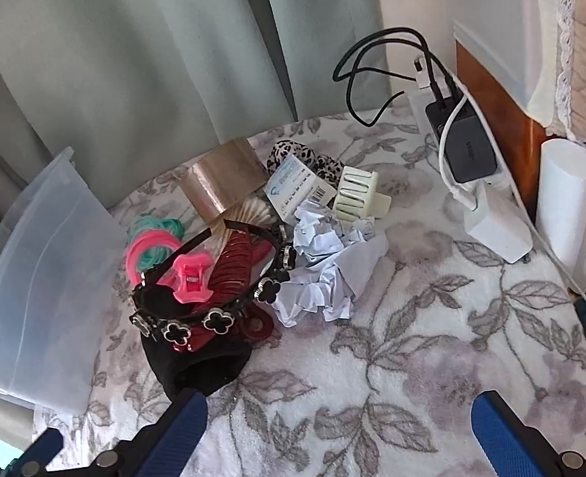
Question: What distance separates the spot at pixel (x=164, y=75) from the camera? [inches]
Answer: 14.0

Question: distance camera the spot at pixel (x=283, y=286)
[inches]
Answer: 7.9

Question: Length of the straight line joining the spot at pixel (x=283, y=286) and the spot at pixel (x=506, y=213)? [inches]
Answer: 6.7

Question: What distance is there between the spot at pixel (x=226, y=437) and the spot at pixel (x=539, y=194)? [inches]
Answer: 12.4

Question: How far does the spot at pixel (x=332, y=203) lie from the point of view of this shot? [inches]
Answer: 10.4

